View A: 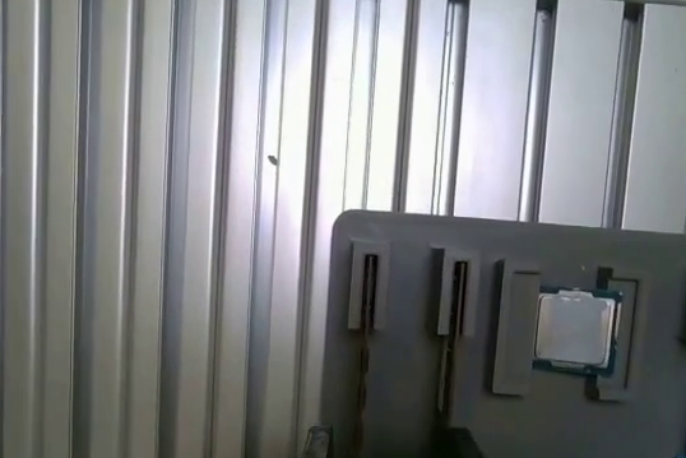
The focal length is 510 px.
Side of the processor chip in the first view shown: right.
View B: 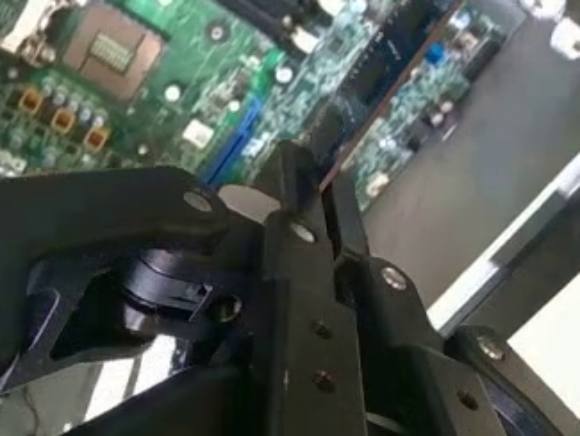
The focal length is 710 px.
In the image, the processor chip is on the left.
